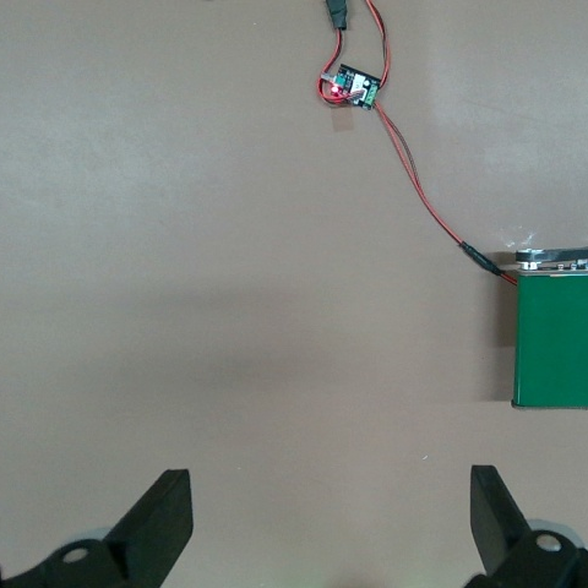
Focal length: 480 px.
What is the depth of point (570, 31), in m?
0.514
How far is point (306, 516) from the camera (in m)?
0.651
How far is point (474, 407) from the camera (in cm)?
60.7
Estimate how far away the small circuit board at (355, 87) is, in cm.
53.3
